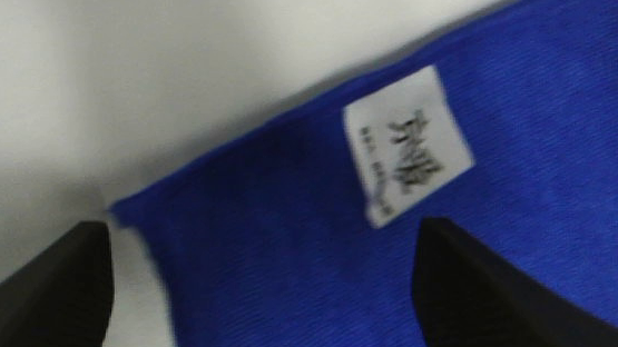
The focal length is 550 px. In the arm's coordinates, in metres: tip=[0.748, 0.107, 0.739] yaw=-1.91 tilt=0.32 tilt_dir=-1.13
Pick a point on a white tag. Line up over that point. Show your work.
White tag: at (408, 144)
Where the gripper would land: (248, 241)
Offset right in the image: about 0.042 m
Offset up in the image: about 0.022 m
Image right, in the arm's axes = (cos(yaw), sin(yaw)) = (cos(-1.91), sin(-1.91)) = (-0.333, -0.943)
Image up, in the arm's axes = (-sin(yaw), cos(yaw)) = (0.943, -0.333)
Move = offset right * image right + offset up * image up = 0.042 * (-0.333, -0.943) + 0.022 * (0.943, -0.333) = (0.007, -0.047) m
Target = tip + move = (0.748, 0.107) + (0.007, -0.047) = (0.755, 0.060) m
Length of the move = sqrt(0.007^2 + (-0.047)^2) = 0.048 m
Lined up to begin with (within 0.02 m)? 0.048 >= 0.02, so no
